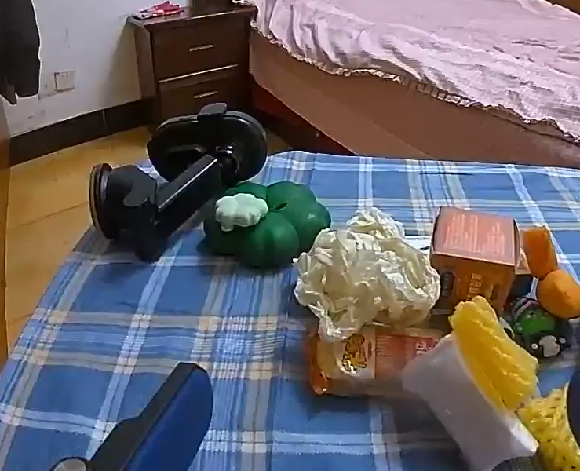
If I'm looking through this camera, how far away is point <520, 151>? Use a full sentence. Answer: Seen from the camera, point <520, 151> lies at a depth of 890 mm.
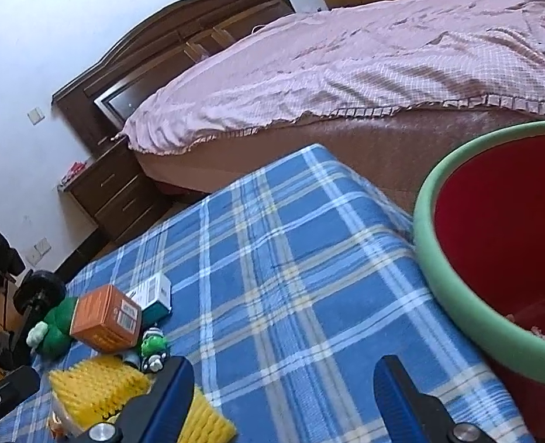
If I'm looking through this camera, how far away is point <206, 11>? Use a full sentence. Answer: Seen from the camera, point <206, 11> lies at a depth of 2326 mm.
